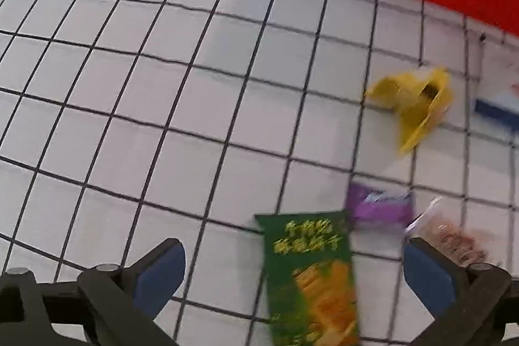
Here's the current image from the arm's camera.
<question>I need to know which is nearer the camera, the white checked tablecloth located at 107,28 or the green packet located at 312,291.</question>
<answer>green packet</answer>
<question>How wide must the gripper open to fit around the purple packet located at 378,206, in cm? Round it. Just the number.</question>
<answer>2</answer>
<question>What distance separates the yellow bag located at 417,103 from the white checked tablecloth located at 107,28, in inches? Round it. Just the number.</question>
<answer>9</answer>
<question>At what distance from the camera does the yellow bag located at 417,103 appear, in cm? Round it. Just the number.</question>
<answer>23</answer>
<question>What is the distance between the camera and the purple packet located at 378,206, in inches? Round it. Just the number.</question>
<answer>9</answer>
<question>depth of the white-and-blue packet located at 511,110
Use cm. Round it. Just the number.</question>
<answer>26</answer>
